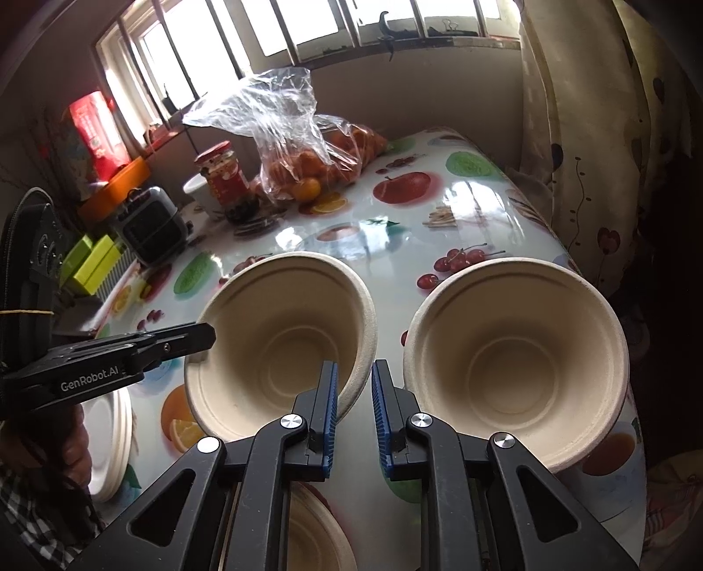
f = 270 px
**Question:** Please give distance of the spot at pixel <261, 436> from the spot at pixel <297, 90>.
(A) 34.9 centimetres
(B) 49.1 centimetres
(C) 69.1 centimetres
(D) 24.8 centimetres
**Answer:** B

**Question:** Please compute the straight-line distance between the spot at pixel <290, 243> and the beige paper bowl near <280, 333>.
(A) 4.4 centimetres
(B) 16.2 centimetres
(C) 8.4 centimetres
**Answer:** B

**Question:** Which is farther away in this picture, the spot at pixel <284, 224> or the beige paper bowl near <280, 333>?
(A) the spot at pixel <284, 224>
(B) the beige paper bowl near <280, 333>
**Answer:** A

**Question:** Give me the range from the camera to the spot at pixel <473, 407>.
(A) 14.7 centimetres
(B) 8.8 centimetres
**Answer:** A

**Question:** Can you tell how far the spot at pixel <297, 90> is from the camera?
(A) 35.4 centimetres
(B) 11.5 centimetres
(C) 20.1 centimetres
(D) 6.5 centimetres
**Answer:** A

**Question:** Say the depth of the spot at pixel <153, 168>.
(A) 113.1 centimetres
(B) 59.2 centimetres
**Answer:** B

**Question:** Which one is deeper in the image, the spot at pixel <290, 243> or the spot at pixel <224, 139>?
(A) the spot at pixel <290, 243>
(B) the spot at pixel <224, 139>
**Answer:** B

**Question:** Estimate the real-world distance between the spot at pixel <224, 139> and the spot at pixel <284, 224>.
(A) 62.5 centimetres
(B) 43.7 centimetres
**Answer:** B

